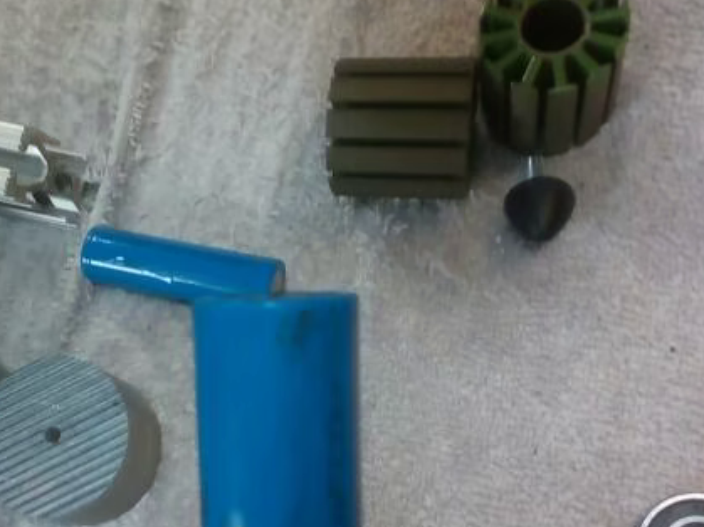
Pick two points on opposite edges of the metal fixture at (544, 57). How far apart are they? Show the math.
Actual span ≈ 3.7 cm
Opposite edges: (481, 57), (622, 57)
Apparent span = 622 − 481 = 141 px
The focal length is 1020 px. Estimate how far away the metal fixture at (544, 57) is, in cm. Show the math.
Distance = focal length × actual span / apparent span = 1020 × 3.7 / 141 = 26.8 cm
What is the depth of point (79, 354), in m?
0.34
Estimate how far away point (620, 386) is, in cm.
29.3
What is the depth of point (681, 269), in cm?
29.6
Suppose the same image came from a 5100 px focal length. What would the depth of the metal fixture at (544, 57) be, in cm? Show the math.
Distance = focal length × actual span / apparent span = 5100 × 3.7 / 141 = 133.8 cm
